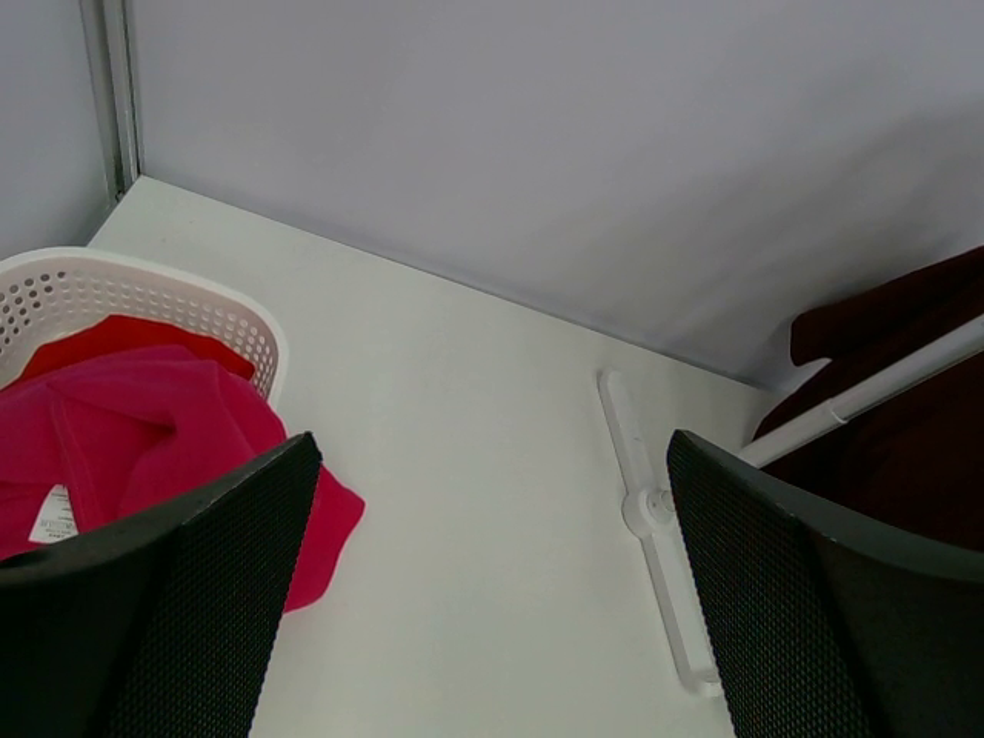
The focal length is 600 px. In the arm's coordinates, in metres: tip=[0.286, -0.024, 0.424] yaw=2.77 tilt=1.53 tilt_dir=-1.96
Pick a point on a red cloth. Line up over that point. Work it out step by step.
Red cloth: at (131, 429)
Going straight down, the gripper lands at: (301, 699)
Error right in the image ≈ -0.142 m
Error up in the image ≈ 0.119 m
Image right, in the arm's axes = (cos(yaw), sin(yaw)) = (cos(2.77), sin(2.77)) = (-0.932, 0.363)
Image up, in the arm's axes = (-sin(yaw), cos(yaw)) = (-0.363, -0.932)
Move = error right * image right + error up * image up = -0.142 * (-0.932, 0.363) + 0.119 * (-0.363, -0.932) = (0.089, -0.162) m
New position = tip + move = (0.286, -0.024) + (0.089, -0.162) = (0.375, -0.186) m
Length of the move = sqrt(0.089^2 + (-0.162)^2) = 0.185 m
Lined up already (within 0.02 m)? 0.185 >= 0.02, so no
